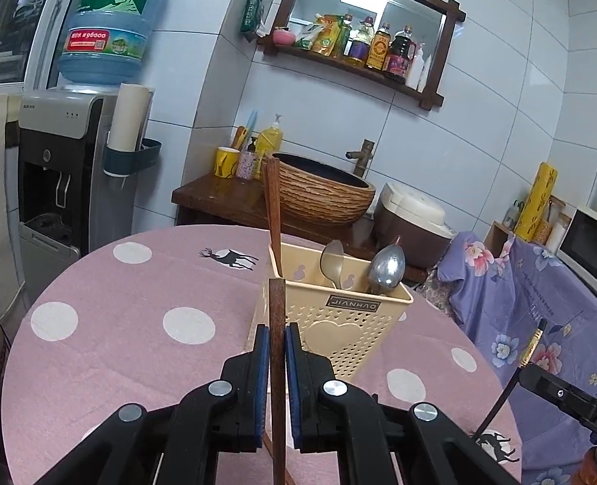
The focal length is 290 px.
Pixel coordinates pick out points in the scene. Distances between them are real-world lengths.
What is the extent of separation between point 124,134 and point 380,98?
0.940m

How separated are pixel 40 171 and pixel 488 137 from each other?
1670mm

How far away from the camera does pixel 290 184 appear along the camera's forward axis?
0.795 m

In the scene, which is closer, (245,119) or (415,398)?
(415,398)

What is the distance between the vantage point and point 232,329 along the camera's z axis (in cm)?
37.0

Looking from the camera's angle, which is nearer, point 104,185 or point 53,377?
point 53,377

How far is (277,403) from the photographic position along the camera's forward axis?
0.116 m

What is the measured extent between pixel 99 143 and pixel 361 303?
690 mm

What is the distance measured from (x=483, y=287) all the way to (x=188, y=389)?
0.855m

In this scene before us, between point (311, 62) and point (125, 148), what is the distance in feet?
2.646

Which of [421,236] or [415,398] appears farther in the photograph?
[421,236]

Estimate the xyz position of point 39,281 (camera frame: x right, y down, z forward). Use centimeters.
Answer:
(-84.2, 11.5, 66.3)

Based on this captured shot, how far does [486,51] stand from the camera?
889 mm

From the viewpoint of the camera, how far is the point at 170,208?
2.837 feet

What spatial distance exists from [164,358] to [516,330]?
3.628 feet

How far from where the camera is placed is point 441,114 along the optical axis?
1.042m

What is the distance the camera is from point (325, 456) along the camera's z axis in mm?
237

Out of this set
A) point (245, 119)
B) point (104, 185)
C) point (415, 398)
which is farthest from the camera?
point (245, 119)

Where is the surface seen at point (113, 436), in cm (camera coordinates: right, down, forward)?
(-4.5, 4.8, 4.9)

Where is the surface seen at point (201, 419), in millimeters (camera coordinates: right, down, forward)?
(-24, 45, 61)

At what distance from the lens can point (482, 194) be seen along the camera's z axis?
1.151 metres

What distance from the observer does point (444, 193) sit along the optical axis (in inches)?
46.13

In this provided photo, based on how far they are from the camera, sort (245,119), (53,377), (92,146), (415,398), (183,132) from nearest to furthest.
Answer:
(53,377) → (415,398) → (92,146) → (183,132) → (245,119)
